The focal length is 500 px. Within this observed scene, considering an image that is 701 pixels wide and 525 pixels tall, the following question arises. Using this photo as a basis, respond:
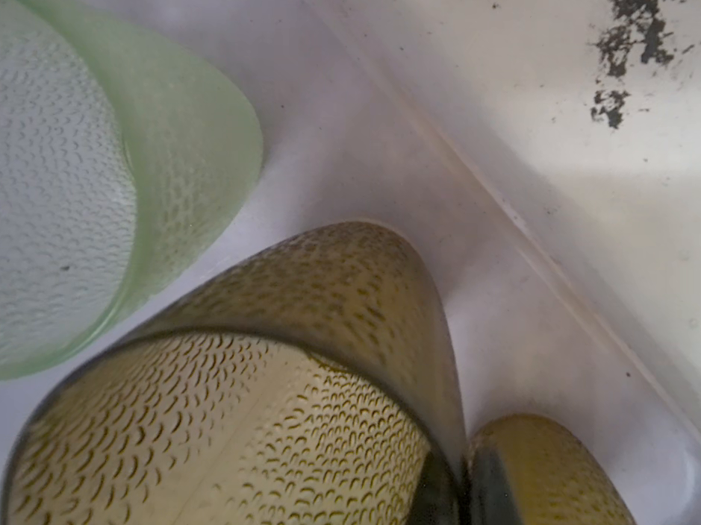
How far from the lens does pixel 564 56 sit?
14.5 cm

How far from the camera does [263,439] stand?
0.483 ft

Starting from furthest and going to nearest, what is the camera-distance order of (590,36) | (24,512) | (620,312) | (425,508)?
(620,312) → (590,36) → (24,512) → (425,508)

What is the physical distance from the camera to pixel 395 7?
0.506 ft

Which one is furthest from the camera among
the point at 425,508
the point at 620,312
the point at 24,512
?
the point at 620,312

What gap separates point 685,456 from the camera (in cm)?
17.1

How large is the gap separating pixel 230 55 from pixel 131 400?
104 mm

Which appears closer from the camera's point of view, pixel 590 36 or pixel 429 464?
pixel 429 464

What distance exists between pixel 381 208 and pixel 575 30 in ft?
0.276

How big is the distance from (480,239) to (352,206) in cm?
4.5

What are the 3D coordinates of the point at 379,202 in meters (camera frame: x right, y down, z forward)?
(0.011, -0.020, 0.171)

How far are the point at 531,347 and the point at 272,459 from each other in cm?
8.8

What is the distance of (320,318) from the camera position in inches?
3.47

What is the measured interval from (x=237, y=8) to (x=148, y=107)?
7.9cm

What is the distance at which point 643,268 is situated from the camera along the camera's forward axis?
0.515 ft

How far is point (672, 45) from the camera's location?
136 millimetres

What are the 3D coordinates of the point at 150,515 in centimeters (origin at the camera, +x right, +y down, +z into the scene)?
(-3.8, 4.6, 12.2)

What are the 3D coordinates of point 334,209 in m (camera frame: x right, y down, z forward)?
(-0.004, -0.018, 0.176)

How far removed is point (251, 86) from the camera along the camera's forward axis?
0.172 meters

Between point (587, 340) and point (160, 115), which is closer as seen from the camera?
point (160, 115)

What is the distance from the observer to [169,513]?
12.5 cm

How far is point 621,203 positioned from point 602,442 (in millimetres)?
82

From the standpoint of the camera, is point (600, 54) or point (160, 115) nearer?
point (160, 115)
